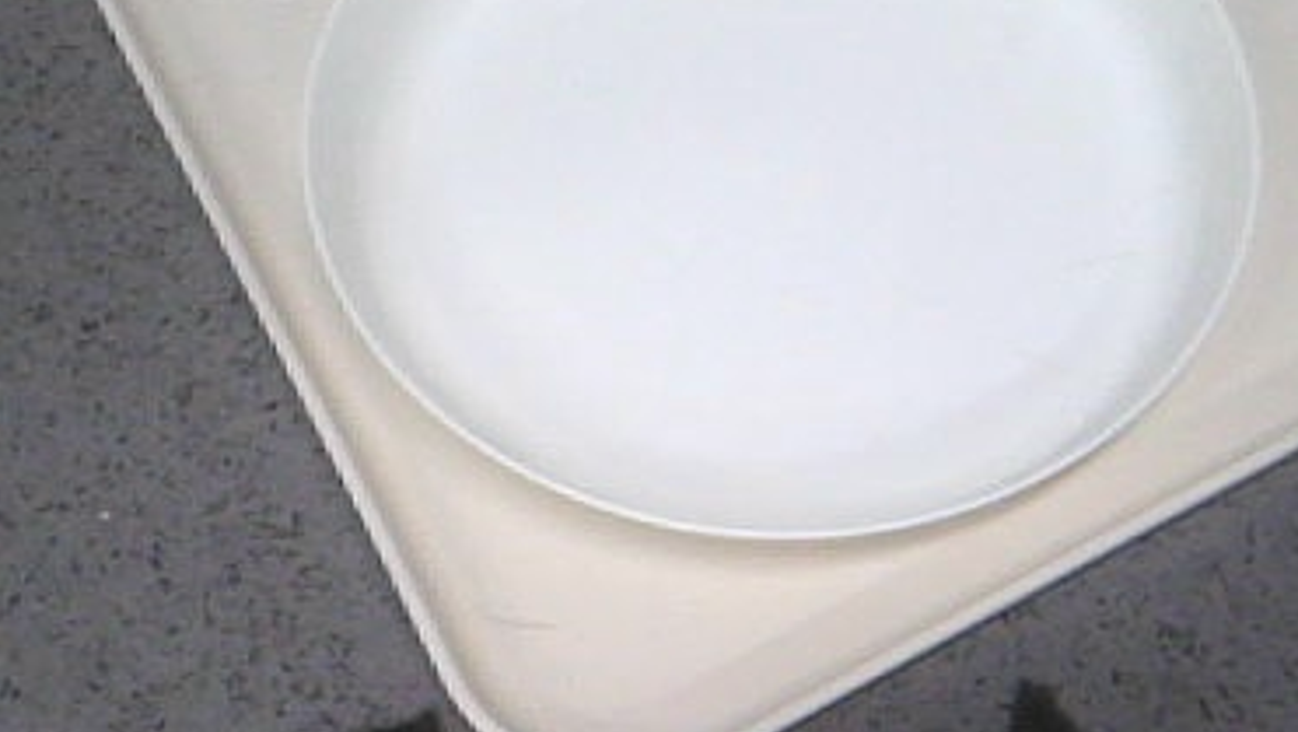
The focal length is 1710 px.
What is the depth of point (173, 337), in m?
0.34
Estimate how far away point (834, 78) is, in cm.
36.0
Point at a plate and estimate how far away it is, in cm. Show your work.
Pixel: (781, 141)
Edge pixels: (306, 152), (1257, 152)
Size in pixels = 1257 - 306 = 951 px
True size ~ 18.5 cm
Distance = focal length * true size / size in pixels = 1710 * 18.5 / 951 = 33.3 cm
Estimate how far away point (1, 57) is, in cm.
36.7
